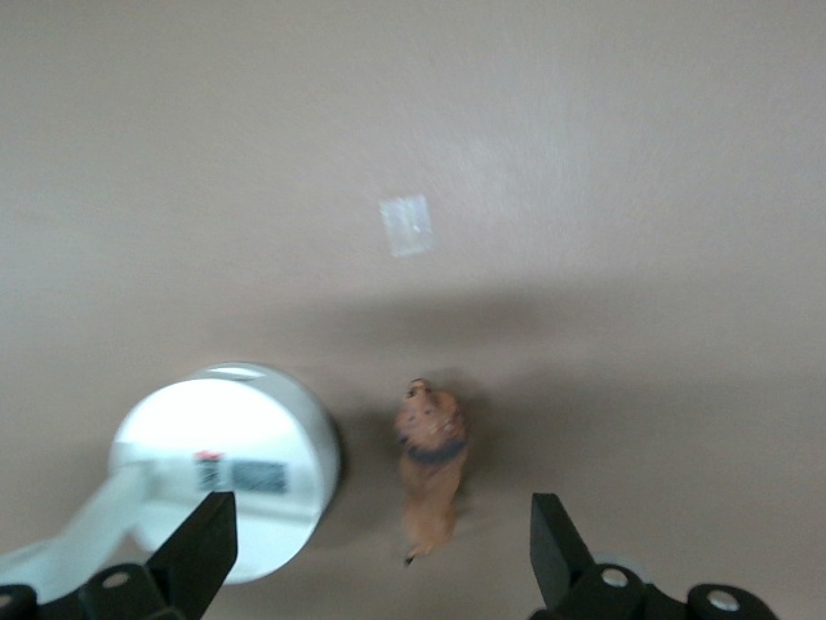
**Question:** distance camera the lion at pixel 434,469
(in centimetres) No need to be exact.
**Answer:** 22 centimeters.

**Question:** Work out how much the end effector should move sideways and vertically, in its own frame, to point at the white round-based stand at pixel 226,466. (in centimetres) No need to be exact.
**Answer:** Left 9 centimeters, down 3 centimeters.

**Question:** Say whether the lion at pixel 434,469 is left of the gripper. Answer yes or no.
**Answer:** No.

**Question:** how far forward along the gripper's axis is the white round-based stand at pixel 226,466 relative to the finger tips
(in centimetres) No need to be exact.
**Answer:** 11 centimeters.

